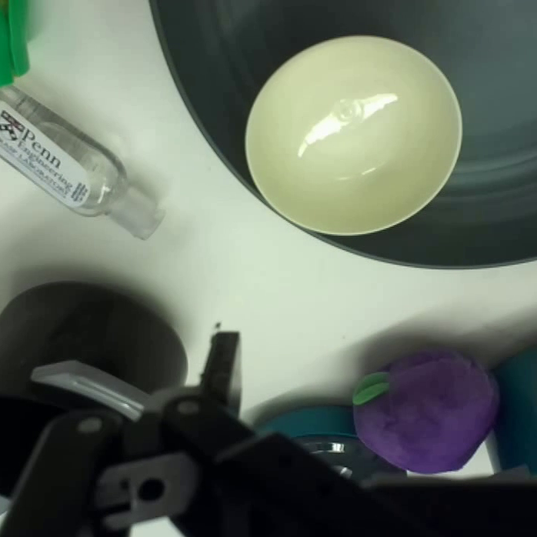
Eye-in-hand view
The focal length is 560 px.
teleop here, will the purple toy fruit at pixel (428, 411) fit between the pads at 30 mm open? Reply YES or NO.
NO.
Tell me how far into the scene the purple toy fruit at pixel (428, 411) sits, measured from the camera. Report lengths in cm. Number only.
32.8
